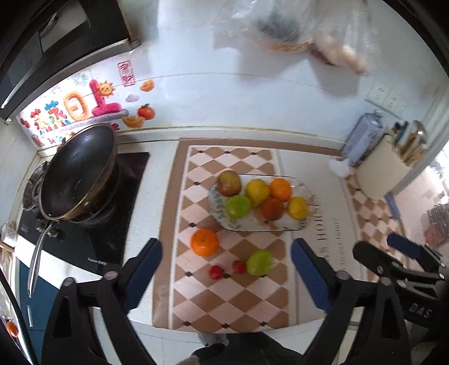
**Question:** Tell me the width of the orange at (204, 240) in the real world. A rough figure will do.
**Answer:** 0.06 metres

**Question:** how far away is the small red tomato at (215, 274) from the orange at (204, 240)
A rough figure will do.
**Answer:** 0.08 metres

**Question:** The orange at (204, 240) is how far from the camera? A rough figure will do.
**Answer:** 0.35 metres

